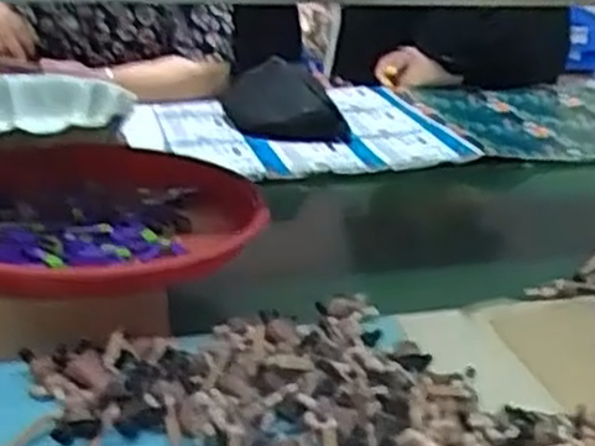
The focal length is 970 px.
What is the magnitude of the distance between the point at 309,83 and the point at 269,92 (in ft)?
0.194

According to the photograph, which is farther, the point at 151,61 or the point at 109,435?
the point at 151,61

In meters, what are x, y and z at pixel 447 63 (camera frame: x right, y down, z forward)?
(0.270, -0.289, 1.735)

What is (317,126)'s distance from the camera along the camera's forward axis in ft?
4.459

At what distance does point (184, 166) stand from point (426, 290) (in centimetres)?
29.9

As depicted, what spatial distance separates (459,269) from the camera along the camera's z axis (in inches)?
42.60

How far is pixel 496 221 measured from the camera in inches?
84.64

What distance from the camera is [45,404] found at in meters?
0.772

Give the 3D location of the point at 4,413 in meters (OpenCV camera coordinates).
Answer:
(-0.222, 0.146, 0.763)

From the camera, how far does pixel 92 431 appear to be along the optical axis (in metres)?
0.744

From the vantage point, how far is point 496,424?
29.06 inches

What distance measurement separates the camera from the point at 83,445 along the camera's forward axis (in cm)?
73.7

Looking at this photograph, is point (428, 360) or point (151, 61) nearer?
point (428, 360)

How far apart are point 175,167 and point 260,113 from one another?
40.4cm

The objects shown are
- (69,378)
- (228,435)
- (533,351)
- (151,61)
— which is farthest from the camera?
(151,61)

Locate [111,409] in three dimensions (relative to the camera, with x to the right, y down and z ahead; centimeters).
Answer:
(-14.2, 14.4, 76.0)

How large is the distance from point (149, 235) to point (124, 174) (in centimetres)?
16.8

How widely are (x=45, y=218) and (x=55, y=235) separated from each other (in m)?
0.034

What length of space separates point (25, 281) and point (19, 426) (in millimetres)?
117

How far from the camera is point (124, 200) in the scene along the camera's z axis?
97.1 cm

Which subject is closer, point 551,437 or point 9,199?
point 551,437

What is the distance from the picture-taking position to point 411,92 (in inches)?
66.46

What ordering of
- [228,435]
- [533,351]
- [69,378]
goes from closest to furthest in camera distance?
[228,435] → [69,378] → [533,351]
